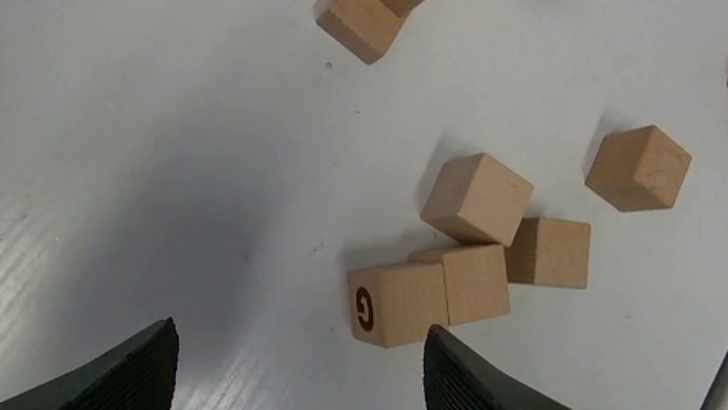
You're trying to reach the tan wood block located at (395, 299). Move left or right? I'm going with right.
